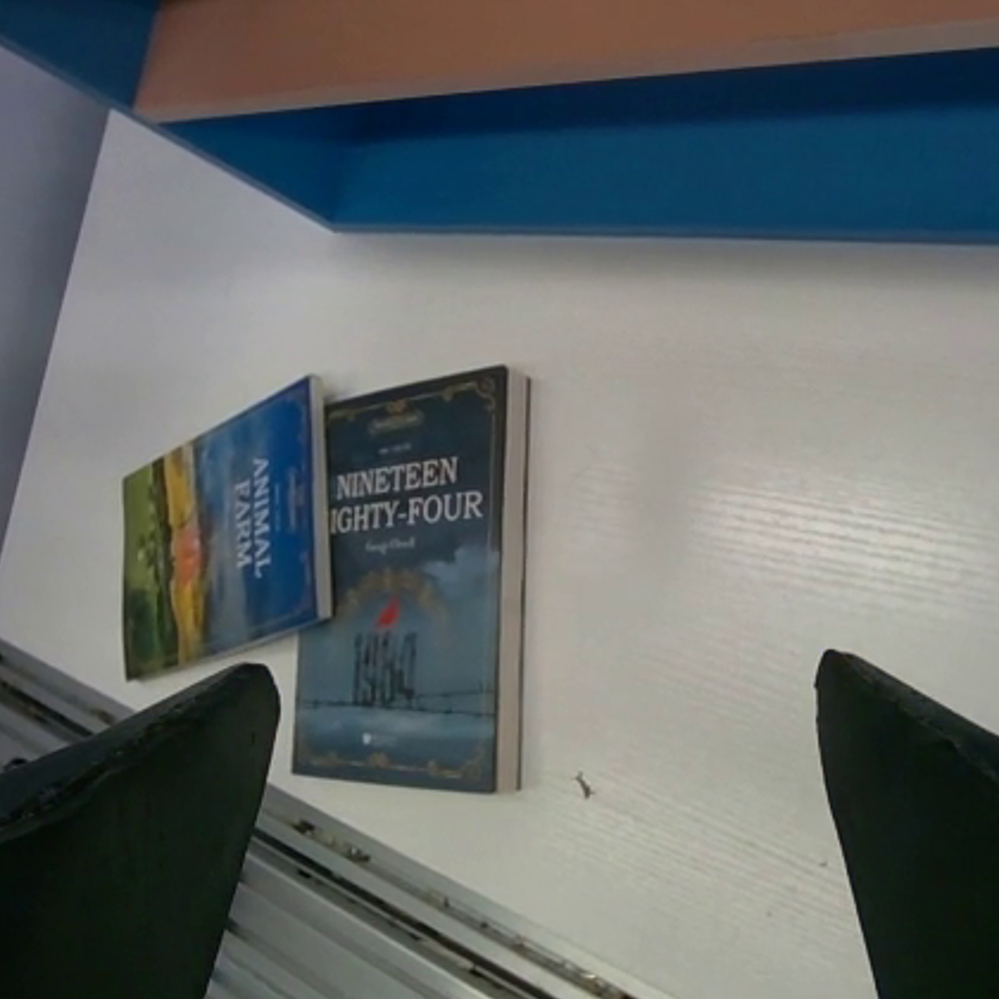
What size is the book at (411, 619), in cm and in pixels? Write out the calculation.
Actual size ≈ 20.5 cm
Edge pixels: (404, 783), (422, 384)
Size in pixels = √((422 - 404)² + (783 - 384)²) = 399 px
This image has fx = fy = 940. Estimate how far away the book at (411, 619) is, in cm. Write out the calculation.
Depth = focal length · actual size / size in pixels = 940 · 20.5 / 399 = 48.3 cm
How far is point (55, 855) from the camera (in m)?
0.09
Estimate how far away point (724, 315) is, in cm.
42.9
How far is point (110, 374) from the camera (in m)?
0.68
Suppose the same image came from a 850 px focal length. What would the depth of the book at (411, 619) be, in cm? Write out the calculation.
Depth = focal length · actual size / size in pixels = 850 · 20.5 / 399 = 43.7 cm
